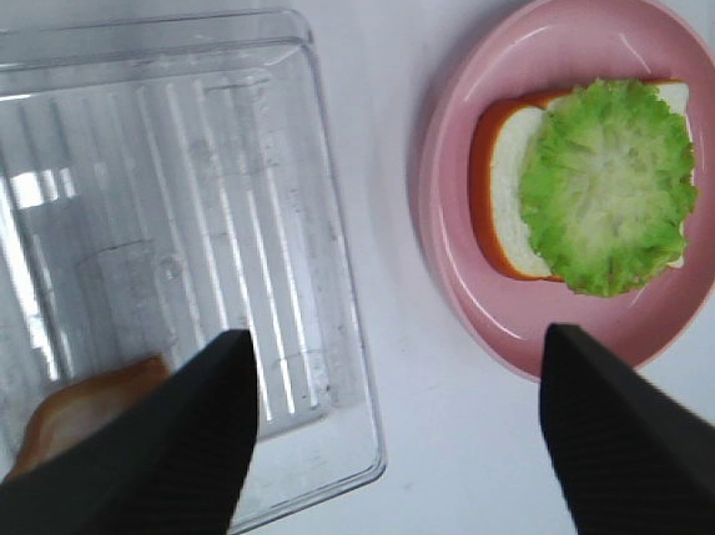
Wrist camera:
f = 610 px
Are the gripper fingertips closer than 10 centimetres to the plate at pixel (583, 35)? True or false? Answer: false
